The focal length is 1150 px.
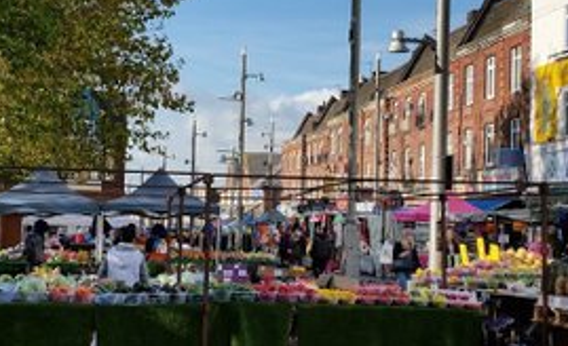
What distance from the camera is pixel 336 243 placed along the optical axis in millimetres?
35316

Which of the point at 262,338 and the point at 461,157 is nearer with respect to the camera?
the point at 262,338

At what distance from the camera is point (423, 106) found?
63.2 meters

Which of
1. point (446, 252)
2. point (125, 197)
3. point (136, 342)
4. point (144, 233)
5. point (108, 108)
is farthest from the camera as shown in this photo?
point (144, 233)

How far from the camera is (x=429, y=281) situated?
55.6ft

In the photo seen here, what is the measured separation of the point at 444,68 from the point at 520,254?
12.0 feet

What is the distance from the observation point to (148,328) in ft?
38.7

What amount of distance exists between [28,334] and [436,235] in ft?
28.1

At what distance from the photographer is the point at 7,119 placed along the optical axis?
27.2m

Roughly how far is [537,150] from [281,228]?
12268 millimetres

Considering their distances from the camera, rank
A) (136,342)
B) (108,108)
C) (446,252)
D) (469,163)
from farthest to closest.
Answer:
(469,163), (108,108), (446,252), (136,342)

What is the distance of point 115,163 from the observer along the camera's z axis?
38.7 metres

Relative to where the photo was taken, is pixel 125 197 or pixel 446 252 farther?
pixel 125 197

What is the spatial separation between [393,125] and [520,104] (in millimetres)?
24769

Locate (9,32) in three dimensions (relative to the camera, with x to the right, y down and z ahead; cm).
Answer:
(-439, -225, 1858)

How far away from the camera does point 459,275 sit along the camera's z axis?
18.1 m

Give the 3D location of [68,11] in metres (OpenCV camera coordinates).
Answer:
(-4.50, -3.39, 24.26)

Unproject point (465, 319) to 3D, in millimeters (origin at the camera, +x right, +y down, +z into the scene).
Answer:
(1966, 1588, 12379)

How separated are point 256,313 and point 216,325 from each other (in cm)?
44

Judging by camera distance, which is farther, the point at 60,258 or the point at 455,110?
the point at 455,110

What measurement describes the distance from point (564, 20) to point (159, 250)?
53.0ft

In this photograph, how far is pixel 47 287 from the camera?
42.2ft

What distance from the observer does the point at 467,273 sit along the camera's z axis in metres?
18.3
